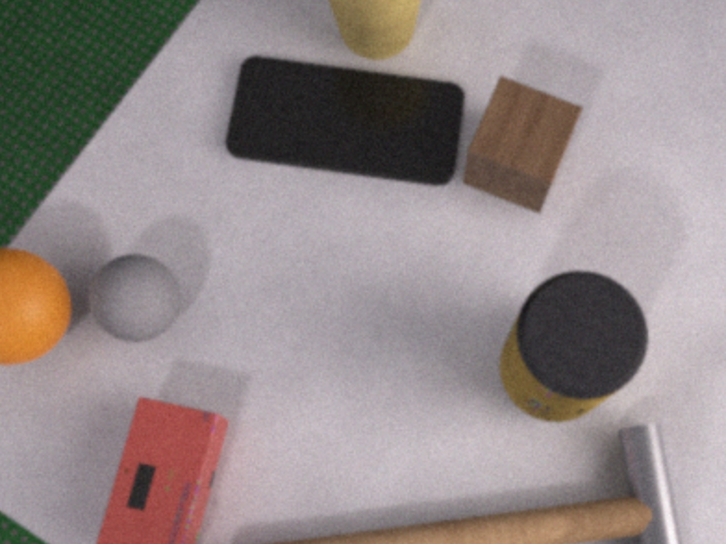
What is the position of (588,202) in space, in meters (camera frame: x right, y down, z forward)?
(0.157, -0.049, 0.643)

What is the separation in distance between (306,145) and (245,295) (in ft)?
0.372

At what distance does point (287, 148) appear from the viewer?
25.83 inches

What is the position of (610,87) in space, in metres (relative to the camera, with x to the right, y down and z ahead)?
(0.178, -0.133, 0.667)

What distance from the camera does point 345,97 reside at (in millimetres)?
665

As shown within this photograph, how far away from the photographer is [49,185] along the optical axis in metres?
1.509

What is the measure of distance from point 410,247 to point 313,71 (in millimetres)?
145

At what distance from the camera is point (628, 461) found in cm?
57.3

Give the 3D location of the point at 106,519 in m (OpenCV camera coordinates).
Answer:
(-0.155, 0.150, 0.563)

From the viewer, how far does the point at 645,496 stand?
561 mm

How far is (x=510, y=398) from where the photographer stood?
23.89 inches

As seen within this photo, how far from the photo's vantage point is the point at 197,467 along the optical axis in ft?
1.868

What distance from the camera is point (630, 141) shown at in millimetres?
654

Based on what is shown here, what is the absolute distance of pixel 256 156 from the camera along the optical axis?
25.83 inches
